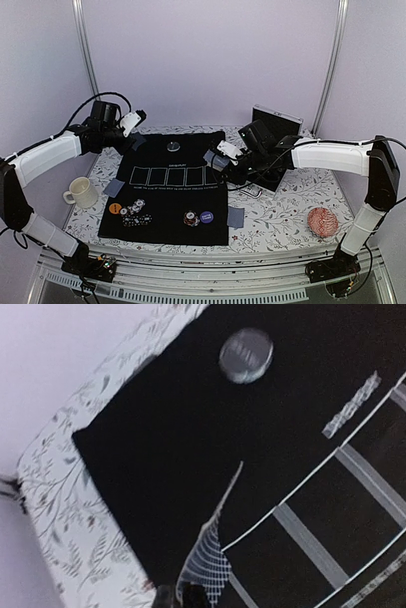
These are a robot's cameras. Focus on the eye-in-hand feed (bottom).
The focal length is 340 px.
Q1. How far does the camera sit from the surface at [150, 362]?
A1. 42.6 cm.

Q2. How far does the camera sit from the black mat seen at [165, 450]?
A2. 37.2 cm.

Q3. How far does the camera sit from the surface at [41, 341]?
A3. 39.8 cm.

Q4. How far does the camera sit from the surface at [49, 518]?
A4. 43.8 cm.

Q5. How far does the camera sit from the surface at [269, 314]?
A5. 36.0 cm.

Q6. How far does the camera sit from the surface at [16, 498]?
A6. 53.0 cm.

